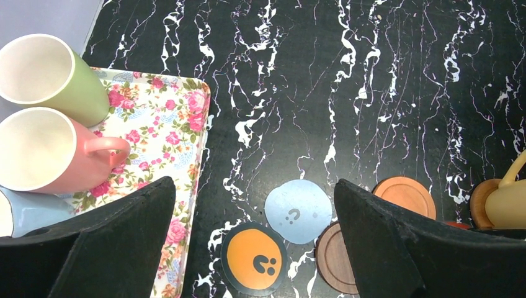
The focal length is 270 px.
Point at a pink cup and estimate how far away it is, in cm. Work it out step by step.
Position in the image: (46, 149)
Opposite edges: (65, 114), (65, 193)
Size in pixels = 193 - 114 = 79 px
Real size ≈ 8.3 cm
Distance = focal length * real size / size in pixels = 270 * 8.3 / 79 = 28.4 cm
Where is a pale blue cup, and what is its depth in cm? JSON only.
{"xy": [19, 212], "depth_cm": 23.9}
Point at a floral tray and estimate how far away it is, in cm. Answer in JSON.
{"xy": [180, 143], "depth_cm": 36.7}
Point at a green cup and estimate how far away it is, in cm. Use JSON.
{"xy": [49, 77], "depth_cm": 32.0}
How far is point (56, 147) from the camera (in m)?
0.306
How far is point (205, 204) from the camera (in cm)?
35.3
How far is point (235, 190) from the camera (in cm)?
36.0
